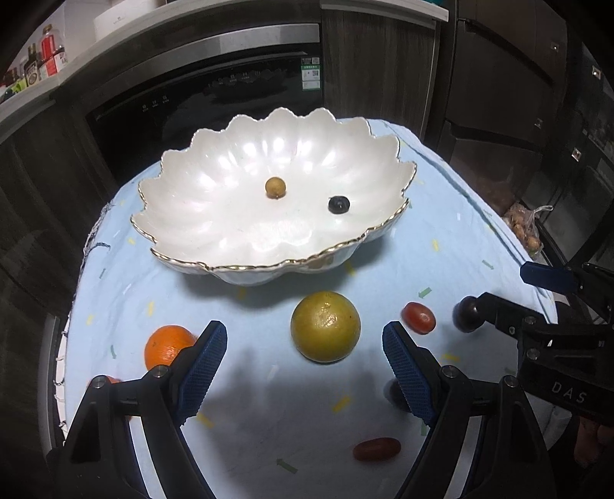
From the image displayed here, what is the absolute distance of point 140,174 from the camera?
0.347 meters

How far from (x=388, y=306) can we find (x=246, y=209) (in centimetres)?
17.7

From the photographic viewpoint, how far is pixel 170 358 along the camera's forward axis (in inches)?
5.12

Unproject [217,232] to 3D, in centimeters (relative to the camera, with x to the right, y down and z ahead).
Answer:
(-9.1, -3.1, 23.1)

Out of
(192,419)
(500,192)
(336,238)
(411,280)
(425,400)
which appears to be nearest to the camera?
(425,400)

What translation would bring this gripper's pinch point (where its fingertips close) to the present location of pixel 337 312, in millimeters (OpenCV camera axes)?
(19, -5, 9)

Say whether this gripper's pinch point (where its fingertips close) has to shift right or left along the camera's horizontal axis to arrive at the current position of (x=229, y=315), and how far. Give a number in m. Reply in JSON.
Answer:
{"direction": "left", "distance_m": 0.062}

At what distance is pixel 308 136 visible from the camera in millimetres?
296

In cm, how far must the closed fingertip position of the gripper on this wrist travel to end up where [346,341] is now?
2.9

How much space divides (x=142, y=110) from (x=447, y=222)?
621mm

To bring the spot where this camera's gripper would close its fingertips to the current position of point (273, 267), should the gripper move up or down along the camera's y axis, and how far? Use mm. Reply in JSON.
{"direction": "up", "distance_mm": 32}

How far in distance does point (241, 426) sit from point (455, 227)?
278mm

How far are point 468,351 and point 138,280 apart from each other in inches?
12.57

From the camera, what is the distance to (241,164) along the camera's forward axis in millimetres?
294

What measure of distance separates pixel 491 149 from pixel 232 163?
760 mm

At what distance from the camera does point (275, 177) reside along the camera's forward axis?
24.7 centimetres

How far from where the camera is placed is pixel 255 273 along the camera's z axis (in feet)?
0.443

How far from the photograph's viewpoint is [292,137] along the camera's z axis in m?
0.300

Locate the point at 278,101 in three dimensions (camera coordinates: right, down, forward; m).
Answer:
(-0.063, -0.367, 0.447)

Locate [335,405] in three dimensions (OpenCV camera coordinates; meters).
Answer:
(0.020, 0.097, 0.138)

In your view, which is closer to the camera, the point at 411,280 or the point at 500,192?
the point at 411,280

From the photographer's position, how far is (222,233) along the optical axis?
0.230 metres

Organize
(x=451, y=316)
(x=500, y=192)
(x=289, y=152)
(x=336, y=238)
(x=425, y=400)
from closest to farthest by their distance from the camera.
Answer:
(x=425, y=400) < (x=451, y=316) < (x=336, y=238) < (x=289, y=152) < (x=500, y=192)

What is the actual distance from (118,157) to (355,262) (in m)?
0.621

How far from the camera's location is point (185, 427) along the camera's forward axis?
126 mm

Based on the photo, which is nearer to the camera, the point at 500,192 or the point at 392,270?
the point at 392,270
